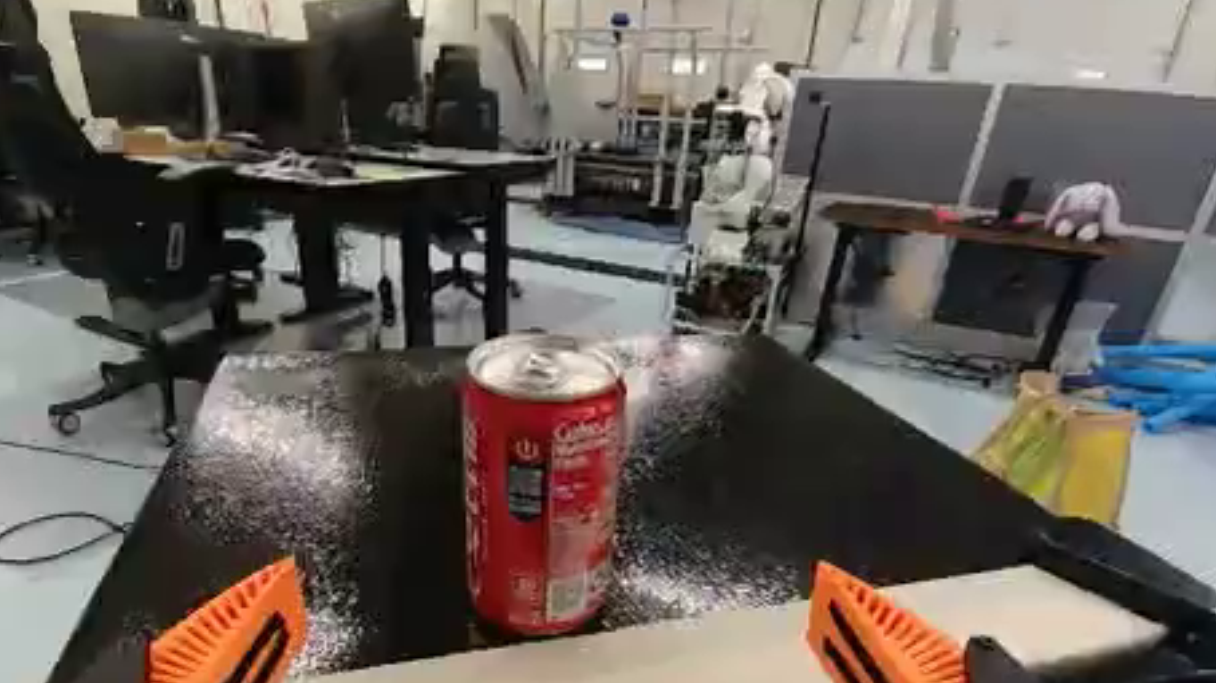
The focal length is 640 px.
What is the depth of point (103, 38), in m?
2.04
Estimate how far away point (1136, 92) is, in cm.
250.2
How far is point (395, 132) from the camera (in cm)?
230.9
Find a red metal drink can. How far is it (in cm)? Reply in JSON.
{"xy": [547, 488], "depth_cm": 22.4}
